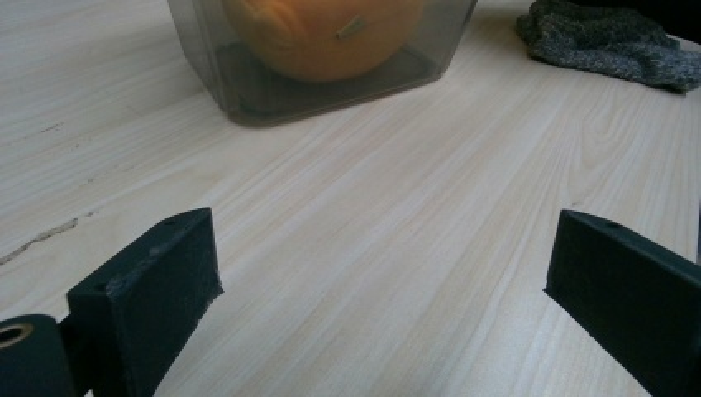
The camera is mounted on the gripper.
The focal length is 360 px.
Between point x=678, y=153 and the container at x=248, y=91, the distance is 31.8 centimeters.
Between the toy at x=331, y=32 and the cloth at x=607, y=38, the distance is 34.9 centimeters.
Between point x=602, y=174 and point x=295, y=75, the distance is 21.8 centimeters.
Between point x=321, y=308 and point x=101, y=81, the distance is 23.6 centimeters.
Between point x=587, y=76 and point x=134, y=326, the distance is 41.0 centimeters.
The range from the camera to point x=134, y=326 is 6.1 centimeters.
